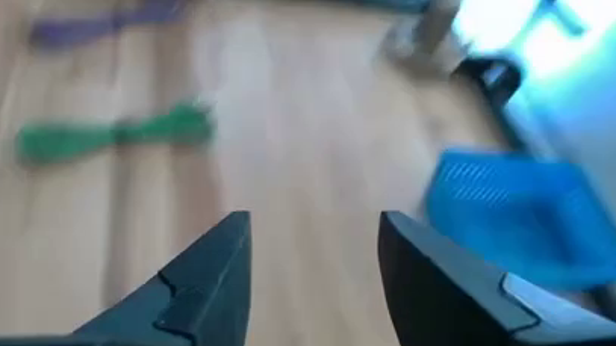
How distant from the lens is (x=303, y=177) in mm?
441

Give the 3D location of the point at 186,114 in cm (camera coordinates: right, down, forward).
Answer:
(-10.8, -5.3, 43.0)

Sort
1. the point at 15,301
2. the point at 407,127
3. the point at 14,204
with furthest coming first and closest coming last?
the point at 407,127, the point at 14,204, the point at 15,301

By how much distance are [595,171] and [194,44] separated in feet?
6.99

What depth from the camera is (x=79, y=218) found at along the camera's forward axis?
0.35 meters

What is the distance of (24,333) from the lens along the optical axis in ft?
0.96

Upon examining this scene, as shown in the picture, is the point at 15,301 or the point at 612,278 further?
the point at 612,278

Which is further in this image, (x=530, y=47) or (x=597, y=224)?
(x=530, y=47)

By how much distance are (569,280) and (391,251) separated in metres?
0.36

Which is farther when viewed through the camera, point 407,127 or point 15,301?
point 407,127

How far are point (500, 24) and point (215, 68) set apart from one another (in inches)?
102.72

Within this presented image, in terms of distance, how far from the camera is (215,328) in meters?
0.07

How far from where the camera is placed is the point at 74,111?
0.40 m

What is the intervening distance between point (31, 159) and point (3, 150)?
0.02 m

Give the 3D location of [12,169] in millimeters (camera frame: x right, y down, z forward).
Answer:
(-222, -2, 352)

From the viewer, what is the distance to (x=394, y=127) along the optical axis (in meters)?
0.52

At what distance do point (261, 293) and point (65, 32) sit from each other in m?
0.31

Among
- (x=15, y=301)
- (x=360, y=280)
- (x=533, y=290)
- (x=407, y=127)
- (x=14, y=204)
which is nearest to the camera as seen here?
(x=533, y=290)

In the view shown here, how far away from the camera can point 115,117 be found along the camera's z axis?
413mm

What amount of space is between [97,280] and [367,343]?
19.6cm

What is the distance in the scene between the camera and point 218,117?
1.485 feet

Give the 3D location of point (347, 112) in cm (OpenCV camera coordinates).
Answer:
(4.0, -6.4, 51.4)

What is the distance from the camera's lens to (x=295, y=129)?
18.70 inches
